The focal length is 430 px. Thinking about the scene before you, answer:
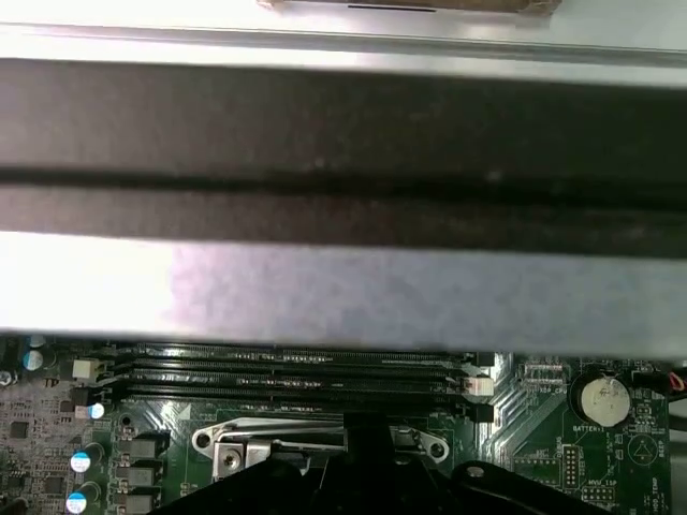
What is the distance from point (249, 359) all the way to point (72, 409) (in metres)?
0.074

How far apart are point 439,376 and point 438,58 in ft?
0.506

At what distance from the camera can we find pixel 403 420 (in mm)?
171

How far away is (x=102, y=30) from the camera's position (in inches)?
8.23

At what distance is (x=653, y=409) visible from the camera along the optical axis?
17.4 centimetres

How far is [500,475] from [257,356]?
102mm

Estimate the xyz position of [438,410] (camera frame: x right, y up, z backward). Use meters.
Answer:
(0.039, -0.060, -0.170)

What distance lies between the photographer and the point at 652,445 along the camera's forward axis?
0.173 metres

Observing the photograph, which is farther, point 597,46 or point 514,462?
point 597,46

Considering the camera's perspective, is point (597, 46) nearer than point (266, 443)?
No

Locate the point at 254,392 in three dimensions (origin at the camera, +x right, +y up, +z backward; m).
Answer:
(-0.035, -0.053, -0.172)

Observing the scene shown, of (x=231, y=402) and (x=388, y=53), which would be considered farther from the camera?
(x=388, y=53)

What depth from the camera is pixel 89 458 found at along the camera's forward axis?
0.530 feet

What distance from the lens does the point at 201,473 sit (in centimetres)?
16.9

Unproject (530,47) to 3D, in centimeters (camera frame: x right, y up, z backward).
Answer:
(9.5, 10.8, -21.2)

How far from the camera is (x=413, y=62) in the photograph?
0.693 ft

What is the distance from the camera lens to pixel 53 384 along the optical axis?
172mm

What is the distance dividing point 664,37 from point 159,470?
0.310 metres

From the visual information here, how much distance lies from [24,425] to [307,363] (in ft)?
0.384

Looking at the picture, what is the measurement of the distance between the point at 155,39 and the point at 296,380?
17.9 cm

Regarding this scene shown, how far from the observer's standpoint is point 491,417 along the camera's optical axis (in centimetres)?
15.6
